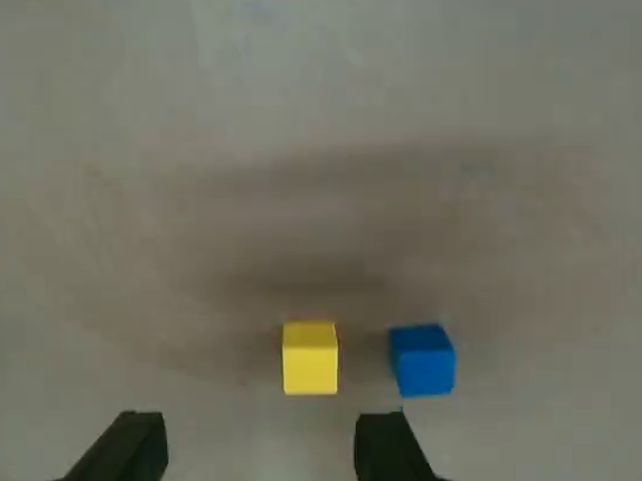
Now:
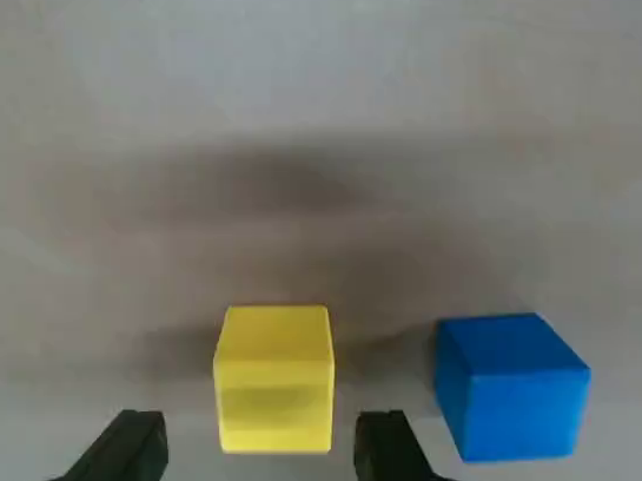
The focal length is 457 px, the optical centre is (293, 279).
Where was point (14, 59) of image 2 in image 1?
[192, 214]
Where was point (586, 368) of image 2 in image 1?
[453, 350]
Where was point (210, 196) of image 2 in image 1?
[277, 271]
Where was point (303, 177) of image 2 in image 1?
[321, 262]
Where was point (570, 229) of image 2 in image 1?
[451, 283]
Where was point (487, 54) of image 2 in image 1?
[403, 209]
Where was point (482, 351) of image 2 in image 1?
[407, 343]
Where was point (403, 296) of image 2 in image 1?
[371, 316]
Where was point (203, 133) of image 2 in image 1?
[275, 244]
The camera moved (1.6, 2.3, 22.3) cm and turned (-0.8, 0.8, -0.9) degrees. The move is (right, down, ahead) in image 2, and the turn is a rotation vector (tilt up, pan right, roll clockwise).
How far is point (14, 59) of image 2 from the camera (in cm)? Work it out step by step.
Match in image 1: (192, 214)
Lens distortion: small
Corrected for the turn = (192, 214) rotated by (0.8, -0.8, 0.9) degrees = (186, 206)
Parallax in x = 186 - 14 = 172 px
Pixels from centre = 186 - 293 = -107 px
Depth = (focal length * move right - pixels from centre * move ahead) / parallax = (457 * 1.6 - (-107) * 22.3) / 172 = (731.2 - (-2386.1)) / 172 = 3117.3 / 172 = 18.1 cm
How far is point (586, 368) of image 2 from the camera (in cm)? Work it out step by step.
Match in image 1: (453, 350)
Lens distortion: small
Corrected for the turn = (453, 350) rotated by (0.8, -0.8, 0.9) degrees = (444, 346)
Parallax in x = 444 - 586 = -142 px
Pixels from centre = 444 - 293 = 151 px
Depth = (focal length * move right - pixels from centre * move ahead) / parallax = (457 * 1.6 - 151 * 22.3) / (-142) = (731.2 - 3367.3) / (-142) = -2636.1 / (-142) = 18.6 cm
